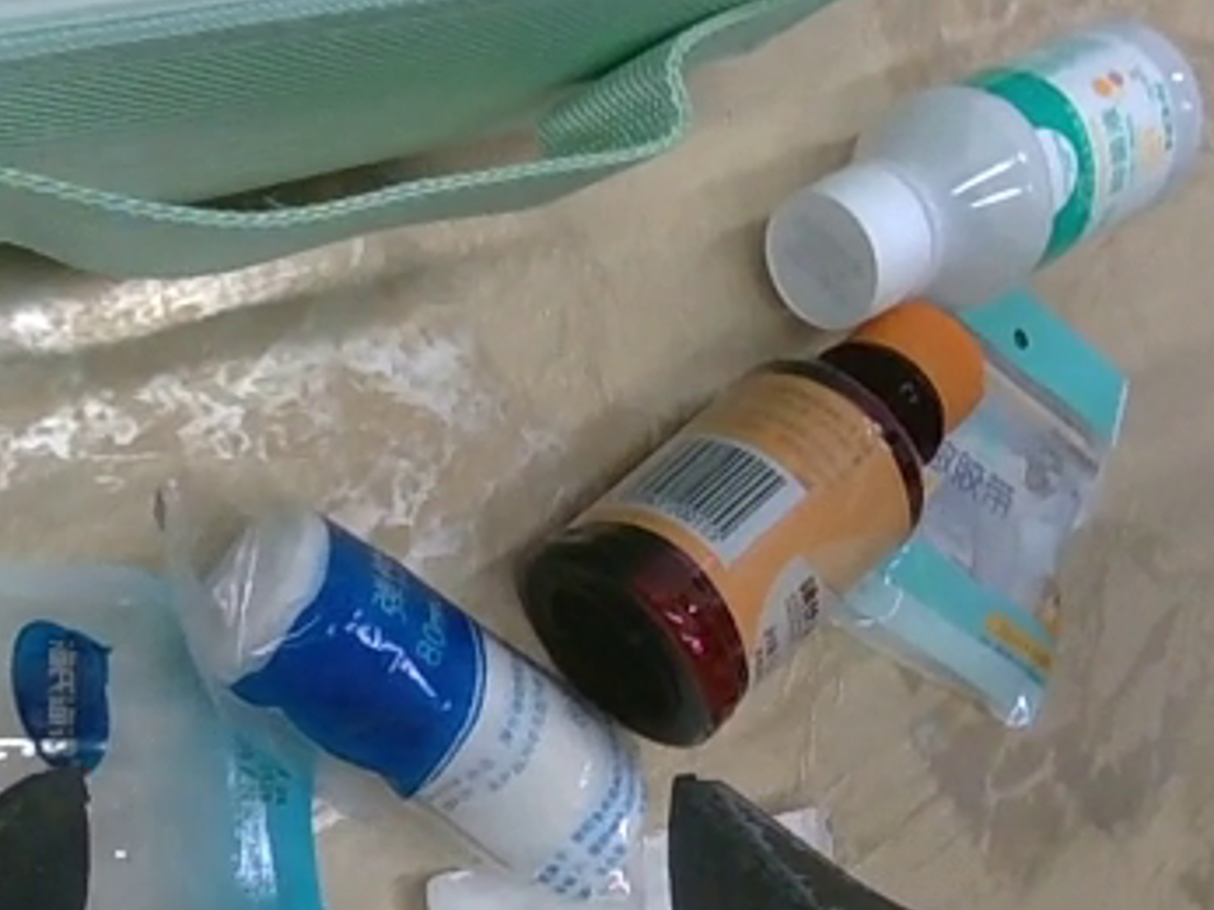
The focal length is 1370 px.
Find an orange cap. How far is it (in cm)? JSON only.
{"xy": [928, 334], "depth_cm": 26.6}
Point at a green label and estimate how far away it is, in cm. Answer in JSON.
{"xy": [1044, 106], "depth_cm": 26.9}
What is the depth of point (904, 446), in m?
0.248
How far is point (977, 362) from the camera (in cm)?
27.1
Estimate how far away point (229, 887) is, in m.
0.213
